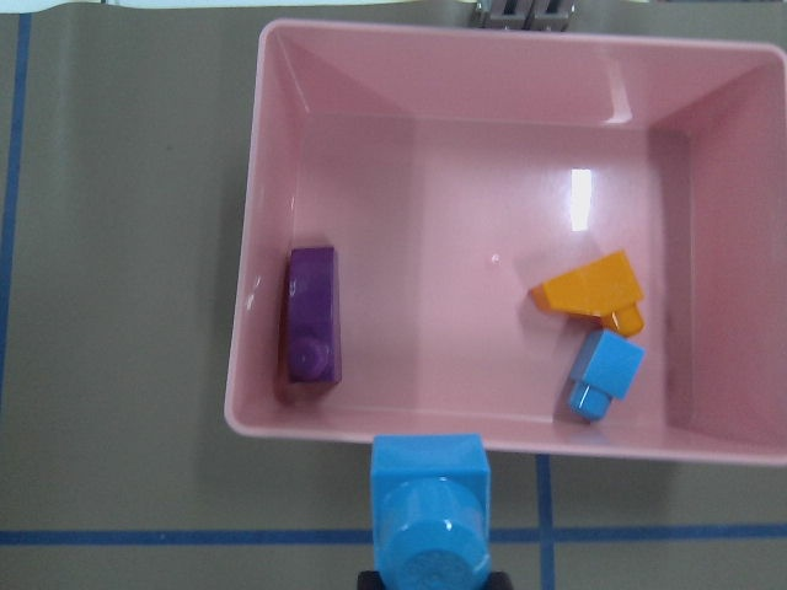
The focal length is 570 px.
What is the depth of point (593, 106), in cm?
41.9
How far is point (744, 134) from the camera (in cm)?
38.0
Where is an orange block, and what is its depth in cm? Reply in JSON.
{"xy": [603, 289], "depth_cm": 39.8}
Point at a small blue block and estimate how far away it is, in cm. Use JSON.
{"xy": [608, 361], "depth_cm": 39.1}
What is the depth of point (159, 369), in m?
0.422
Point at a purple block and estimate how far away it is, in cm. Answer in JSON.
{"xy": [312, 307], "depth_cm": 38.8}
